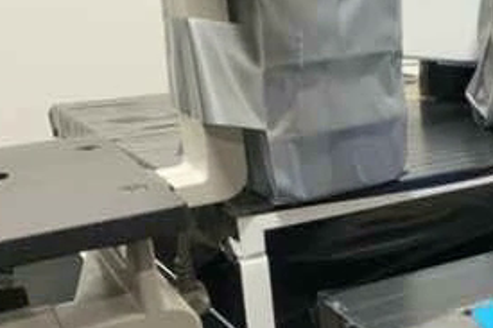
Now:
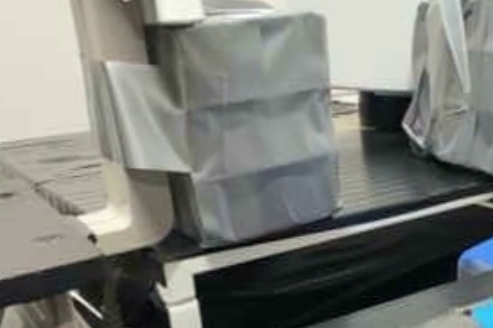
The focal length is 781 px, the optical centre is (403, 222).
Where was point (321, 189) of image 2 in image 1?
[390, 151]
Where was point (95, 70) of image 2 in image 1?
[178, 27]
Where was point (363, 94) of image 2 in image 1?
[423, 64]
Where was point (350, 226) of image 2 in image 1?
[417, 190]
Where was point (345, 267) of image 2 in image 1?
[401, 236]
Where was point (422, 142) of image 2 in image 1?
[485, 111]
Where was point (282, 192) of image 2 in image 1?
[352, 153]
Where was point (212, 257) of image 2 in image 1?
[283, 213]
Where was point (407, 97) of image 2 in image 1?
[471, 67]
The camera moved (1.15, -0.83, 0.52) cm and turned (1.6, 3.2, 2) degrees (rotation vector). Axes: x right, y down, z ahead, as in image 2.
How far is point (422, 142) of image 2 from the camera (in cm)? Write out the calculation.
Match in image 1: (485, 111)
Lens distortion: small
Corrected for the turn = (485, 111) rotated by (-1.6, -3.2, -2) degrees = (437, 132)
Disparity in x = 437 - 422 = 15 px
Pixels from centre = 437 - 403 = 34 px
Depth = (focal length * move right - pixels from centre * move ahead) / disparity = (781 * 1.15 - 34 * 0.52) / 15 = (898.15 - 17.68) / 15 = 880.47 / 15 = 58.7 cm
